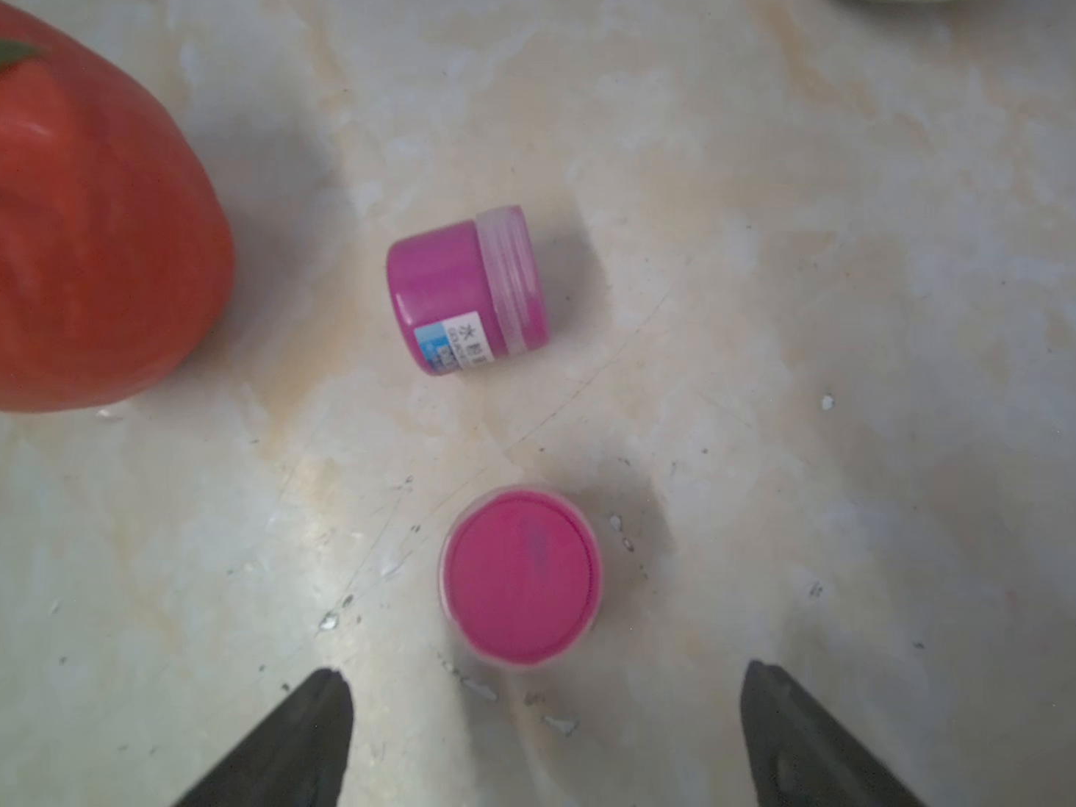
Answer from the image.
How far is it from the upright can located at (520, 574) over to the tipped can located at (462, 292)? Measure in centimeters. 5.8 cm.
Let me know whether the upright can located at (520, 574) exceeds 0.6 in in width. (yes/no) Yes.
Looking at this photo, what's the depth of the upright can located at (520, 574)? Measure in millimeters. 96 mm.
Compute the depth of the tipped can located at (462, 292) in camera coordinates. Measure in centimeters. 11.2 cm.
